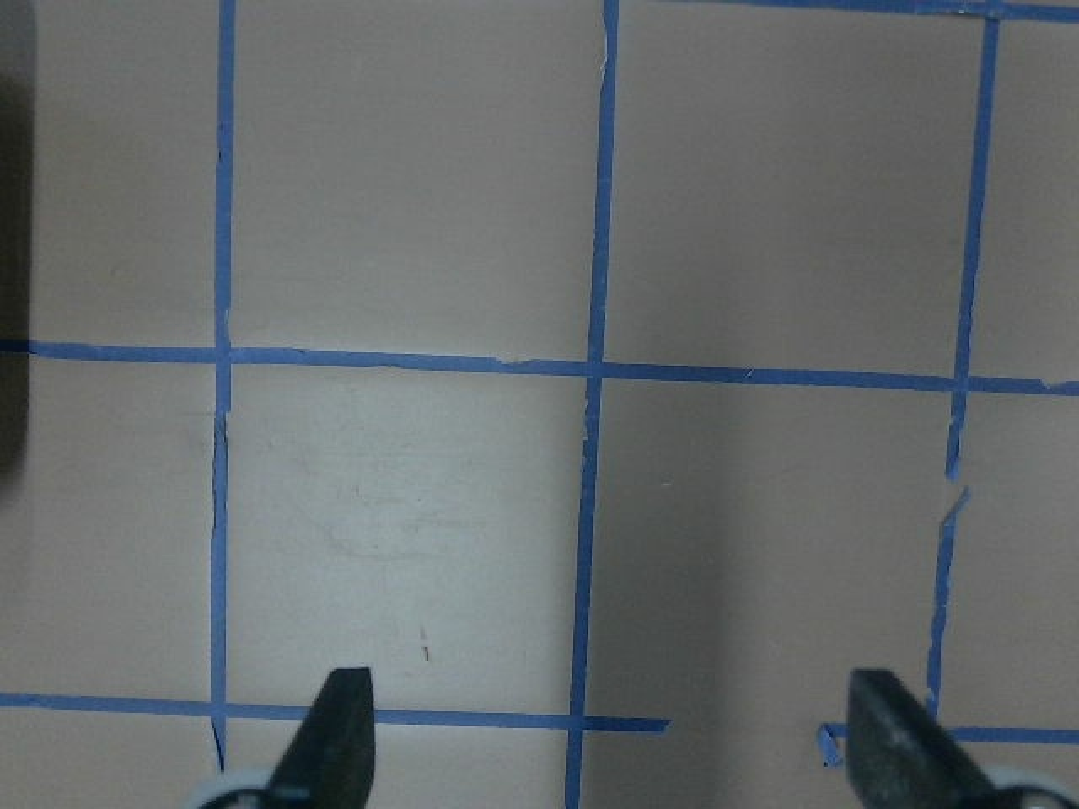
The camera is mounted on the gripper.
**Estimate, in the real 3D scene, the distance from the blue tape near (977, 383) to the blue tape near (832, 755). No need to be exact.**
27 cm

